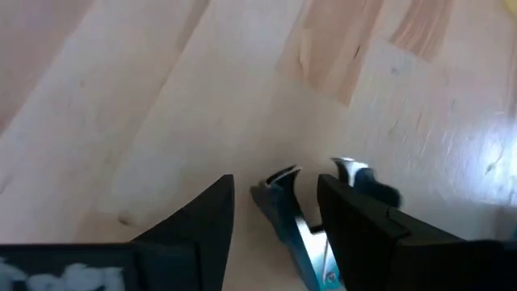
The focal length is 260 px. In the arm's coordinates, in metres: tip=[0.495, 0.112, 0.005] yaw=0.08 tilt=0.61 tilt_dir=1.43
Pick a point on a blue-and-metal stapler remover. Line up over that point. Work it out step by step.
Blue-and-metal stapler remover: pixel (302, 230)
Where the gripper would land: (282, 188)
Error right in the picture ≈ 0.008 m
Error up in the picture ≈ -0.017 m
Picture right, in the arm's axes = (cos(yaw), sin(yaw)) = (cos(0.08), sin(0.08)) = (0.997, 0.080)
Picture up, in the arm's axes = (-sin(yaw), cos(yaw)) = (-0.080, 0.997)
Move = error right * picture right + error up * picture up = 0.008 * (0.997, 0.080) + (-0.017) * (-0.080, 0.997) = (0.009, -0.016) m
Goal = tip + move = (0.495, 0.112) + (0.009, -0.016) = (0.504, 0.096) m
Distance to move = sqrt(0.009^2 + (-0.016)^2) = 0.018 m
Already lined up (within 0.02 m)? 0.018 < 0.02, so yes
